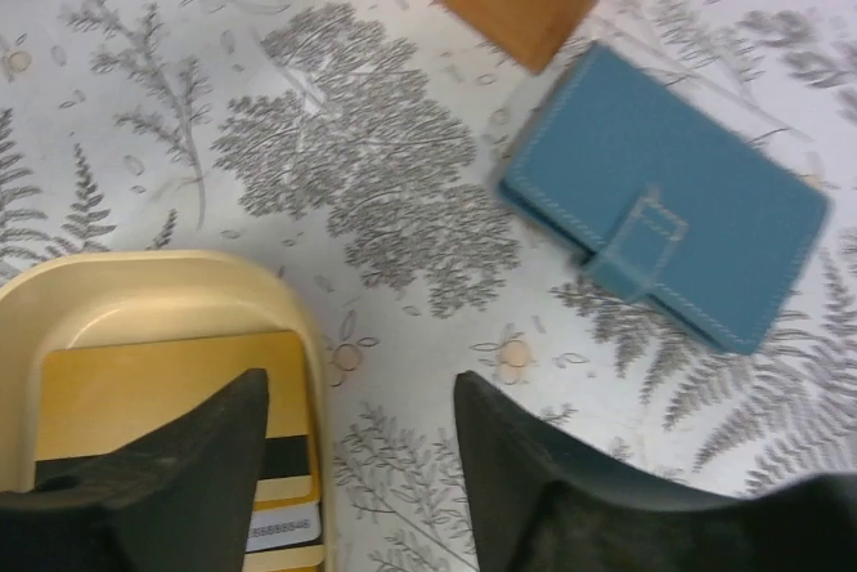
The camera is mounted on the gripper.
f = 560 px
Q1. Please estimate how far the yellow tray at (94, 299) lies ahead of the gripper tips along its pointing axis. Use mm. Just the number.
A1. 38

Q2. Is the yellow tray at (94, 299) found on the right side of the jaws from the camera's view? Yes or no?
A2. no

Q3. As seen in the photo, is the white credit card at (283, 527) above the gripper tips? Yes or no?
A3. no

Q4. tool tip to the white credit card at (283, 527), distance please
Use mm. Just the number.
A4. 58

